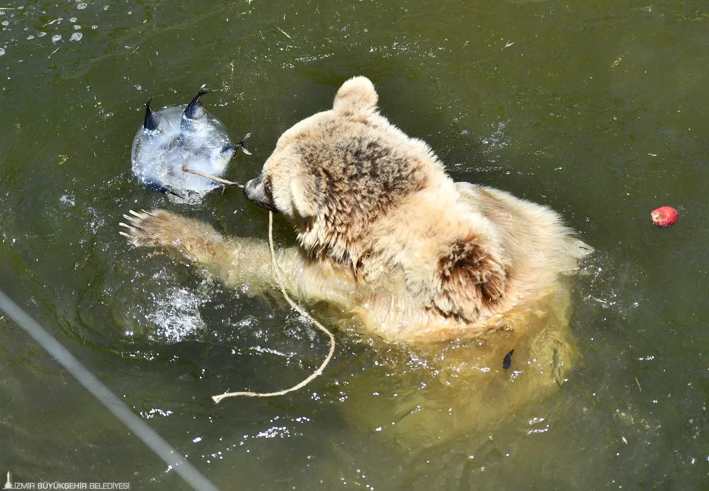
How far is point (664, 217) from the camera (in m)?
5.285
